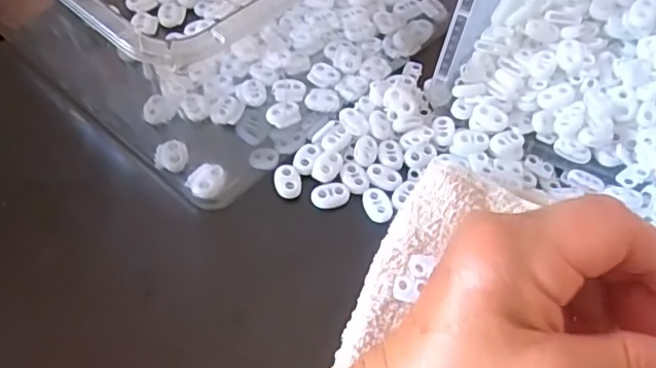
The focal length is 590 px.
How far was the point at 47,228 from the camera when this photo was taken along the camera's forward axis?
341mm

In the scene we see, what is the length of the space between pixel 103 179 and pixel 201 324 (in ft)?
0.370

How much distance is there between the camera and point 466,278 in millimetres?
185

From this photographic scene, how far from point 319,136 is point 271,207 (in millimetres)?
56

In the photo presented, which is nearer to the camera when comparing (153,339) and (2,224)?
(153,339)

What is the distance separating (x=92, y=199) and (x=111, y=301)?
6.8 cm

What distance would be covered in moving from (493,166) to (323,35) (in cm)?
15.3

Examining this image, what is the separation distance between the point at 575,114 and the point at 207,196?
0.229 meters

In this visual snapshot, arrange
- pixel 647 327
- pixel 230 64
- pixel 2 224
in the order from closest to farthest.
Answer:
pixel 647 327 → pixel 2 224 → pixel 230 64

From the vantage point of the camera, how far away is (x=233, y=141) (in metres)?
0.366

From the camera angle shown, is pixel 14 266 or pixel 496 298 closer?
pixel 496 298

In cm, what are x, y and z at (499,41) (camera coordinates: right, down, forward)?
(11.1, -9.3, 38.5)

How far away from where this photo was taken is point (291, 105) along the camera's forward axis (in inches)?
15.05

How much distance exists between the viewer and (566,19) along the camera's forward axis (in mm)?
378

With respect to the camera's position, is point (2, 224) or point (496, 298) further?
point (2, 224)

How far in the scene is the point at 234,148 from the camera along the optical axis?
0.362 meters

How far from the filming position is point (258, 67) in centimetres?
40.2

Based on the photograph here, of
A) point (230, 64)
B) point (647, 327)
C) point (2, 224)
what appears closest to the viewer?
point (647, 327)

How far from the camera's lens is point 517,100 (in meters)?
0.376

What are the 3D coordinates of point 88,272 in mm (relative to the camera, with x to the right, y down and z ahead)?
(-131, 49, 325)

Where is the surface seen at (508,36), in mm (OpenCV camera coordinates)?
(117, -96, 384)

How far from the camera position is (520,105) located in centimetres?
37.6

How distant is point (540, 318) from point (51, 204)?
28.6cm
